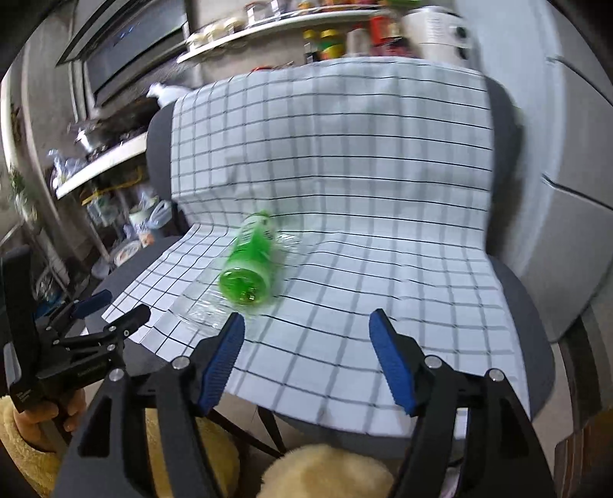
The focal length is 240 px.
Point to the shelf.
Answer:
(283,21)

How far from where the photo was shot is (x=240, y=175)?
435mm

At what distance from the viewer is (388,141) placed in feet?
1.17

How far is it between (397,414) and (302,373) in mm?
111

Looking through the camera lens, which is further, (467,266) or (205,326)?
(467,266)

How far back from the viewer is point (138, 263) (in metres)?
0.46

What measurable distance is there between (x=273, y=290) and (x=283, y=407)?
169 mm

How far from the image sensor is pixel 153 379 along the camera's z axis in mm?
67

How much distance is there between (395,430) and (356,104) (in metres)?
0.46

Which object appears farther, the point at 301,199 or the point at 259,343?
the point at 301,199

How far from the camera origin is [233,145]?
41.1cm

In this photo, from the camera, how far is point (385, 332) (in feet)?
0.31

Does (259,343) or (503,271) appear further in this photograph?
(503,271)

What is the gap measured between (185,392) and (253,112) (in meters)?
0.45

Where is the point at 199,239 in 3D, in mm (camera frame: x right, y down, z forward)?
(-255, -45, 527)

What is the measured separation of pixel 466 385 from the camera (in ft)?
0.21

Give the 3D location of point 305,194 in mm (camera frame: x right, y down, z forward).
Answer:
(0, -125, 448)

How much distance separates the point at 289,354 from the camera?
254 millimetres
